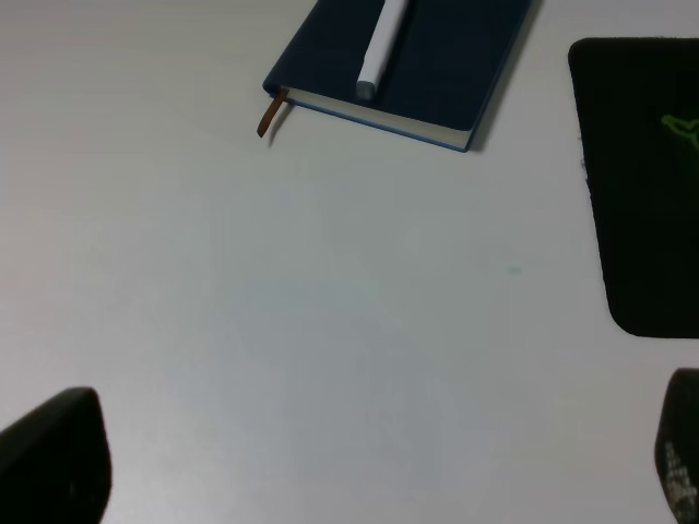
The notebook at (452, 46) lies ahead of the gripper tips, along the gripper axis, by 405 millimeters.
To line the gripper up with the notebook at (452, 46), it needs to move 69 millimeters to the right.
